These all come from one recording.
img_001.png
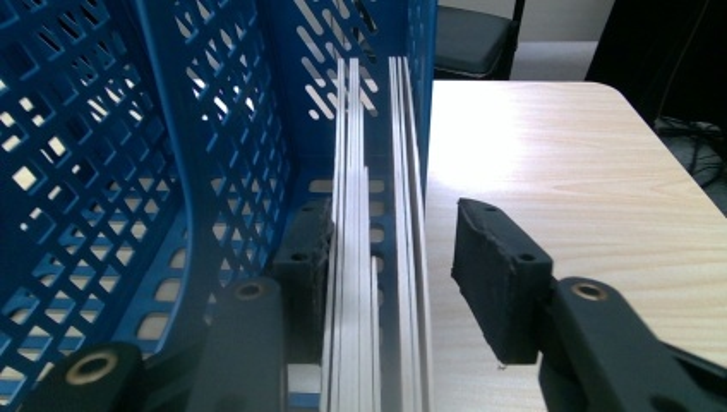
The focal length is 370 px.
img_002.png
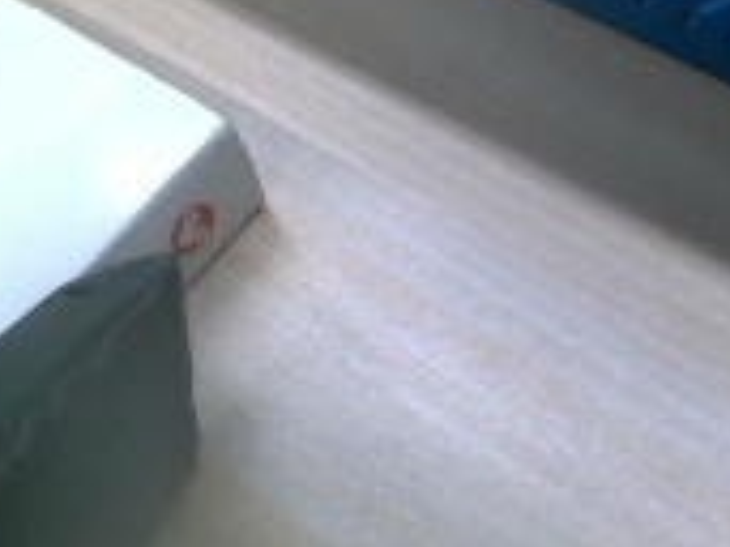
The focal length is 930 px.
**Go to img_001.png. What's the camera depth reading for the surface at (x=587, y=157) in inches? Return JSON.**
{"answer_in": 12.3}

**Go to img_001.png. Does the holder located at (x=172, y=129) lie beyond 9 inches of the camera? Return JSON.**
{"answer": false}

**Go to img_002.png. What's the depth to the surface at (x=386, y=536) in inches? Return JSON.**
{"answer_in": 3.9}

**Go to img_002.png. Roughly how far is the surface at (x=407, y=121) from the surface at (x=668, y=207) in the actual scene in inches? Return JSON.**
{"answer_in": 1.4}

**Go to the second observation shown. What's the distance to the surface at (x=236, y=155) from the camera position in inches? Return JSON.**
{"answer_in": 4.3}

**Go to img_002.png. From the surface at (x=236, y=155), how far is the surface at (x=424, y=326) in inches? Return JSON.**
{"answer_in": 1.1}

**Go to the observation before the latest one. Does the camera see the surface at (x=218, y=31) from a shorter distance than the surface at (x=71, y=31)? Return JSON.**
{"answer": true}

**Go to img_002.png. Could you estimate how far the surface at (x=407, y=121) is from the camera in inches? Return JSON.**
{"answer_in": 4.8}

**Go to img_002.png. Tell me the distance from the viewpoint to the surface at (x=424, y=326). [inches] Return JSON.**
{"answer_in": 4.2}

